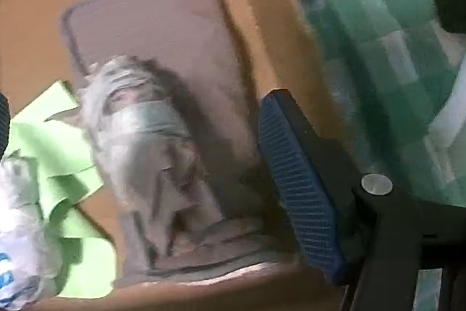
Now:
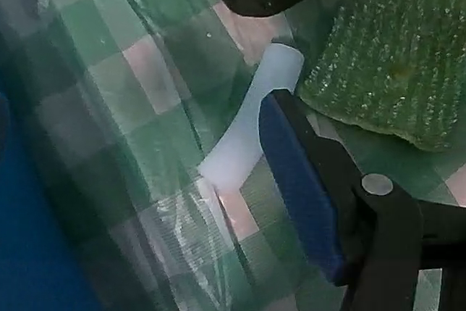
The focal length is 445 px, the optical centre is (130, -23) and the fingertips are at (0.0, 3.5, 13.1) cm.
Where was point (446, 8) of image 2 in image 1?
out of view
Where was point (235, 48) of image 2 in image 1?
[443, 51]
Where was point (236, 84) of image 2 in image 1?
[445, 75]
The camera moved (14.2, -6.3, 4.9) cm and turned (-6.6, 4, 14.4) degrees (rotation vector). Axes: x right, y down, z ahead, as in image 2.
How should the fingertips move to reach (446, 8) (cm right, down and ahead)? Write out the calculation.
Match in image 1: out of view, so can't triangulate
Estimated depth ≈ 15.7 cm
Right of the camera ≈ 13.7 cm
Down from the camera ≈ 1.4 cm
Offset = (right, down, depth) - fingertips = (13.7, 1.4, 15.7) - (0.0, 3.5, 13.1) = (13.7, -2.1, 2.6) cm
Is that point where the fingertips would close? no
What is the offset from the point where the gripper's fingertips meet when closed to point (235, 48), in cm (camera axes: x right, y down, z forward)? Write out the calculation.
Match in image 1: (443, 51)
Lens distortion: too large to triangulate
Estimated depth ≈ 20.0 cm
Right of the camera = (x - centre x) × depth / focal length = (235 - 130) × 20.0 / 445 = 4.7 cm
Down from the camera = (y - centre y) × depth / focal length = (48 - (-23)) × 20.0 / 445 = 3.2 cm
Offset = (right, down, depth) - fingertips = (4.7, 3.2, 20.0) - (0.0, 3.5, 13.1) = (4.7, -0.3, 6.9) cm
Is that point where the fingertips would close? no
